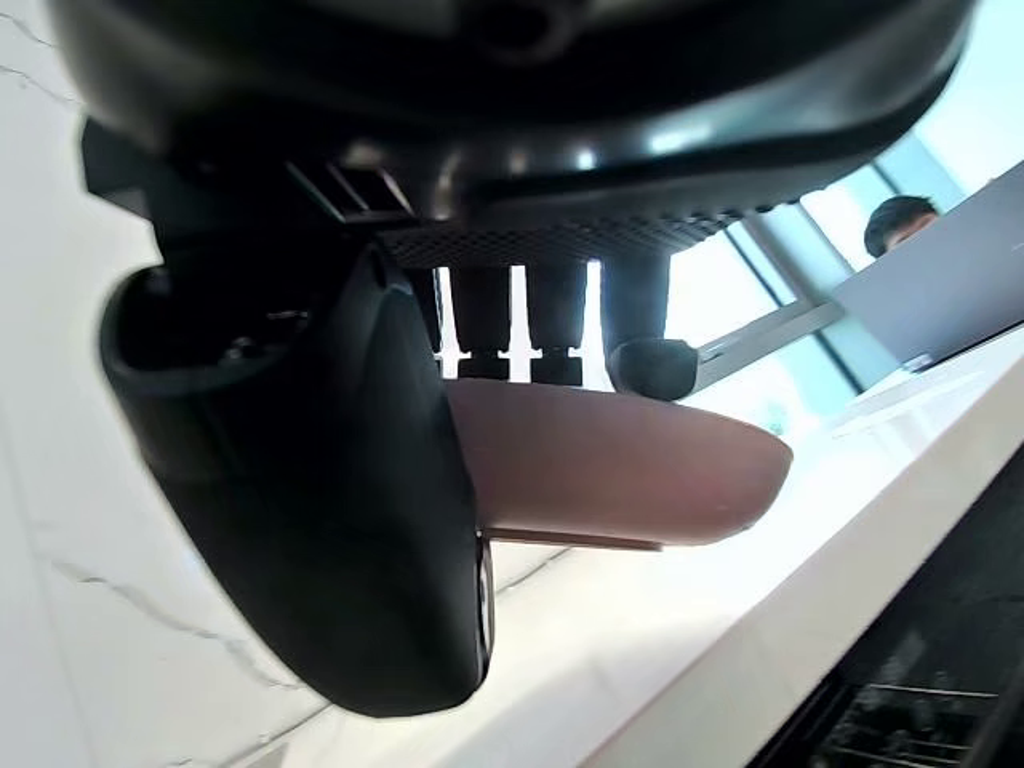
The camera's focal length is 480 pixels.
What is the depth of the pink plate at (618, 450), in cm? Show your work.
Physical span ~ 3.2 cm
Edge pixels: (612, 545), (622, 395)
Span in the image = sqrt((622 - 612)**2 + (545 - 395)**2) = 150 px
Depth = focal length * physical span / span in the image = 480 * 3.2 / 150 = 10.2 cm
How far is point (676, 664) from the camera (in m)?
0.197
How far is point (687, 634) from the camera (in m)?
0.215
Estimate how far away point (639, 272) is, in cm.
10.6
